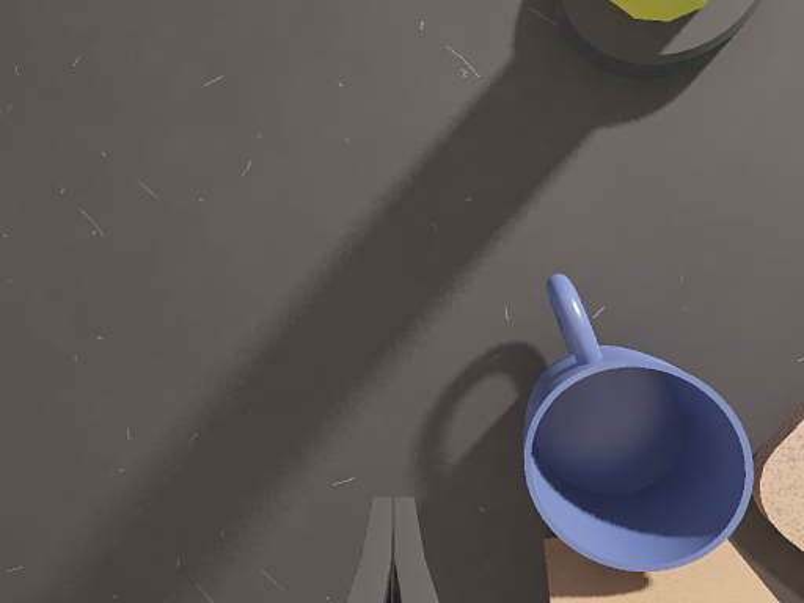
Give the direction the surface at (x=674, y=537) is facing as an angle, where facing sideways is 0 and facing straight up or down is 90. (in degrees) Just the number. 0
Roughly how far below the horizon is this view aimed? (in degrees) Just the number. 77
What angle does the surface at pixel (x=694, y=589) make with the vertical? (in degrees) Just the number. 0
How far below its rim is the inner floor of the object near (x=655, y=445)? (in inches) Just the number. 2.4
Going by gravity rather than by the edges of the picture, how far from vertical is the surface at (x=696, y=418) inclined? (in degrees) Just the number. 3
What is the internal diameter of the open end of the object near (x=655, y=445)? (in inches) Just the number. 2.9
